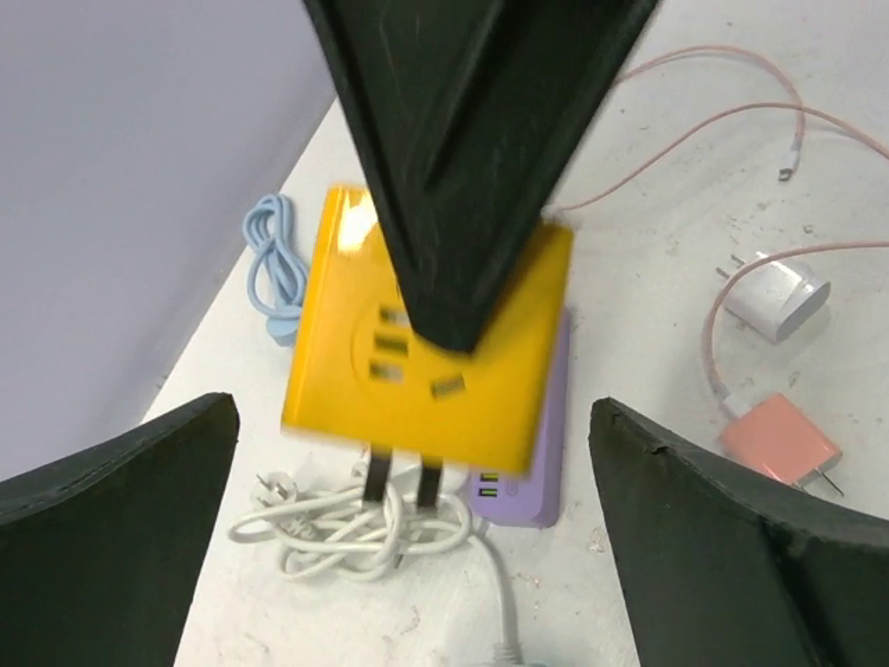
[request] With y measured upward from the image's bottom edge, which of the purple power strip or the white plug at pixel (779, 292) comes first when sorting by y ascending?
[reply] the purple power strip
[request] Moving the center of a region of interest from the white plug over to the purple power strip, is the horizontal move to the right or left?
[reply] left
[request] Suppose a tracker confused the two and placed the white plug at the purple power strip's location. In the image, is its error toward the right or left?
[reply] left
